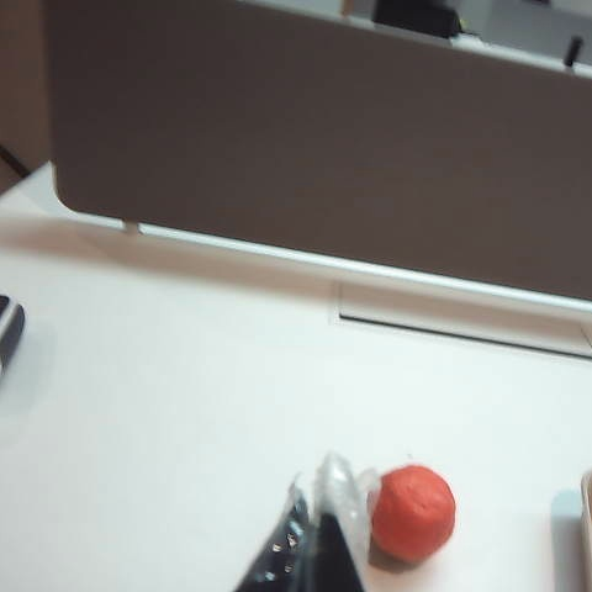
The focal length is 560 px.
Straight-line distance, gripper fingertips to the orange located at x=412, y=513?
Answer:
Approximately 36.3 centimetres.
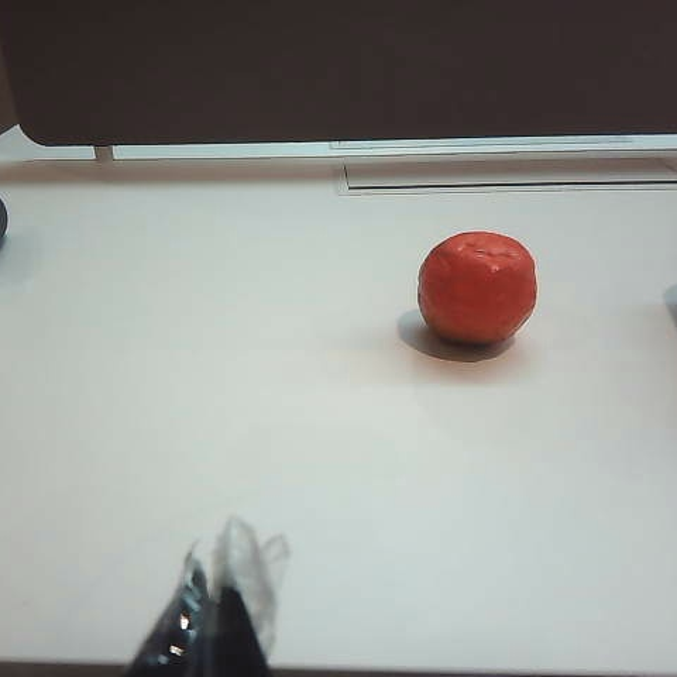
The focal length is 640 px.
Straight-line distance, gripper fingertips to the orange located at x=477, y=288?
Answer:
Approximately 33.0 centimetres.
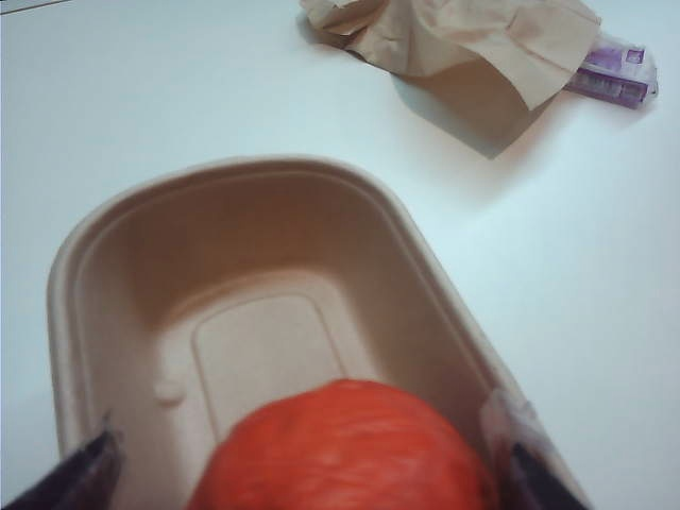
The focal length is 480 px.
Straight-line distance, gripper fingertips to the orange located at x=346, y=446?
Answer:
Approximately 0.9 centimetres.
